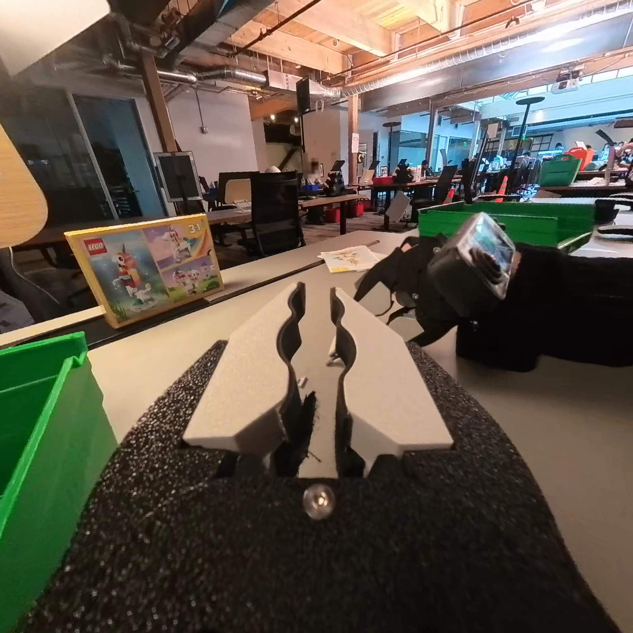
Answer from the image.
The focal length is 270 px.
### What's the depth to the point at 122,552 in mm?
43 millimeters

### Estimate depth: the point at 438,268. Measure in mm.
152 millimeters

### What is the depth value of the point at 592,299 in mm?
255 millimeters

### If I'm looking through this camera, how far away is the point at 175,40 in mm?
3382 millimeters

